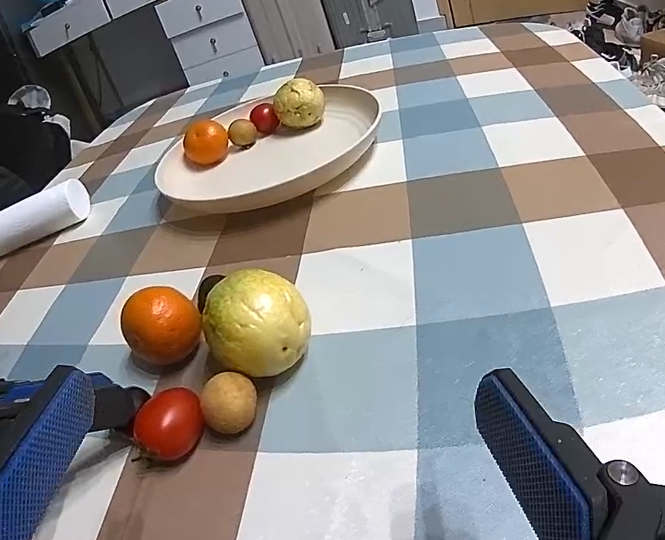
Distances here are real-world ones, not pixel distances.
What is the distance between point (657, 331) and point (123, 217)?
1.375ft

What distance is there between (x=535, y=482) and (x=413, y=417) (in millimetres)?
106

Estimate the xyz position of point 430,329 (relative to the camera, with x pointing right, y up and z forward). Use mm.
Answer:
(47, -29, 220)

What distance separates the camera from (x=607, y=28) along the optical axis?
1.75 m

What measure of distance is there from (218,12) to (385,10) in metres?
0.70

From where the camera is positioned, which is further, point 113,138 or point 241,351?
point 113,138

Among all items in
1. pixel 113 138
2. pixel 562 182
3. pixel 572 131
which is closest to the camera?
pixel 562 182

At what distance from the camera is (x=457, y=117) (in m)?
0.38

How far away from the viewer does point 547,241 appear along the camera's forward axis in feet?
0.80

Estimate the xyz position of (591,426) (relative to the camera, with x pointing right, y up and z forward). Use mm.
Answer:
(105, -63, 159)

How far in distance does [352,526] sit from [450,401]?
0.216ft

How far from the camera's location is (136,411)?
0.19 metres

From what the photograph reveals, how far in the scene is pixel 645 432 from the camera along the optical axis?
0.15m

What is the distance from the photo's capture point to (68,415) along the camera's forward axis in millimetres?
91

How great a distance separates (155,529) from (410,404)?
4.84 inches

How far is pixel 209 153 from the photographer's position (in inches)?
16.15

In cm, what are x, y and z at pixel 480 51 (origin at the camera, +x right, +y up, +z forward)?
(18.7, 26.1, 50.4)

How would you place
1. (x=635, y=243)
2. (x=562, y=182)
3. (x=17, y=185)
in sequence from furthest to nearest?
(x=17, y=185) > (x=562, y=182) > (x=635, y=243)

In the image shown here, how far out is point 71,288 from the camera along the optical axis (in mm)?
331

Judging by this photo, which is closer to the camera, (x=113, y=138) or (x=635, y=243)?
(x=635, y=243)

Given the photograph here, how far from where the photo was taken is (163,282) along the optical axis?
30.4 cm

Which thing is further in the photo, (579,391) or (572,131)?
(572,131)

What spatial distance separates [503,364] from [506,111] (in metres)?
0.26
